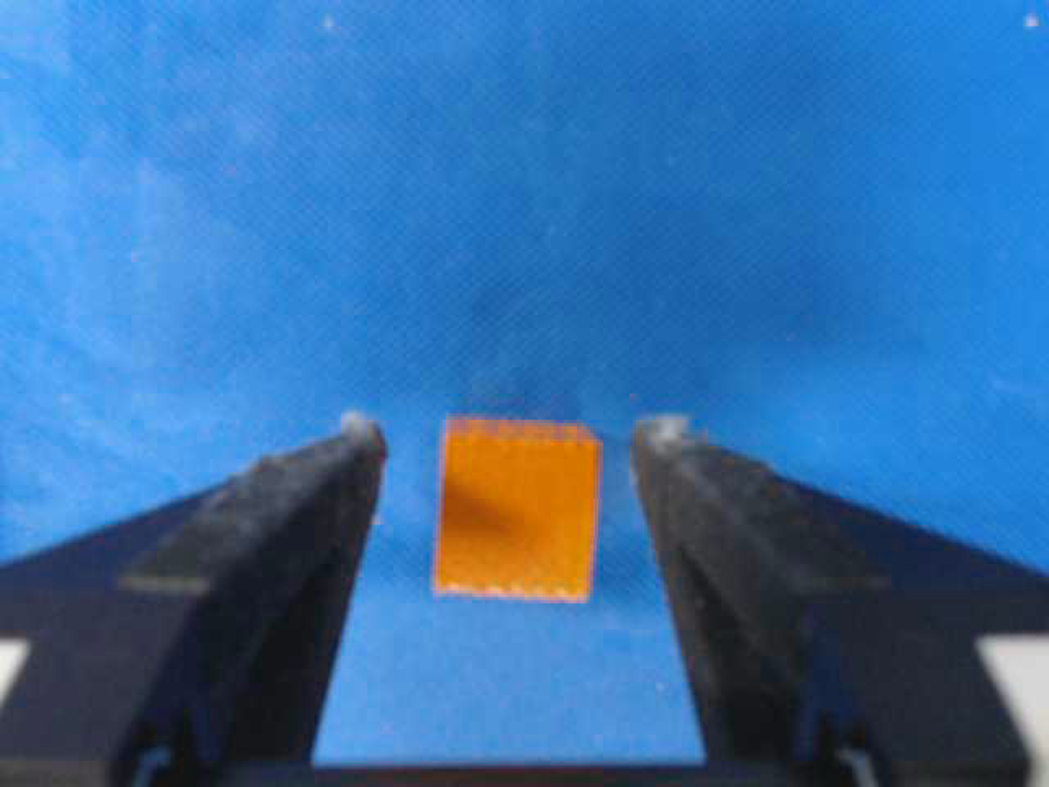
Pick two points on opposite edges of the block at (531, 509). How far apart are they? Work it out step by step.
Physical size ≈ 2.5 cm
Edges: (438, 504), (598, 514)
Apparent size = √((598 − 438)² + (514 − 504)²) = 160 px
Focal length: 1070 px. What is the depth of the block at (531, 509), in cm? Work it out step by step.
Distance from the camera = focal length × physical size / apparent size = 1070 × 2.5 / 160 = 16.7 cm
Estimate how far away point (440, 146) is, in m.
0.183
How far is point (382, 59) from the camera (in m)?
0.181
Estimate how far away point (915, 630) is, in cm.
8.2
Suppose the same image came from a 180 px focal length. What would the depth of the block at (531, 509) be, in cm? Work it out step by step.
Distance from the camera = focal length × physical size / apparent size = 180 × 2.5 / 160 = 2.8 cm
